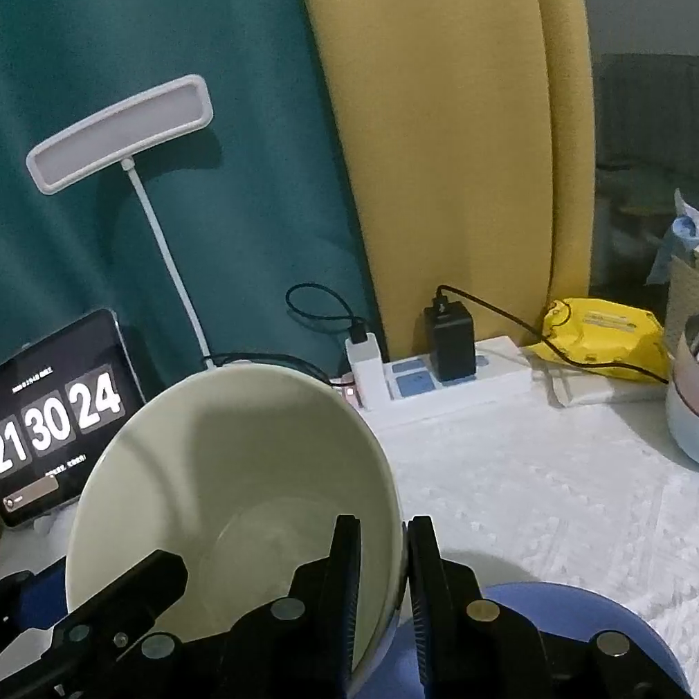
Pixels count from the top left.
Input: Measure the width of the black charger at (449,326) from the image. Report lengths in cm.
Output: That'd be about 4.3 centimeters.
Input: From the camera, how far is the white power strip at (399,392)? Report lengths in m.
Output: 0.406 meters.
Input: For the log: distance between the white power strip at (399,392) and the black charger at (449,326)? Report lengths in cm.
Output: 8.1 centimeters or so.
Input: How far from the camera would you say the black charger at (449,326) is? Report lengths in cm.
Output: About 36.6 centimeters from the camera.
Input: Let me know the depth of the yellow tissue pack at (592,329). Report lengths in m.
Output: It's about 0.364 meters away.
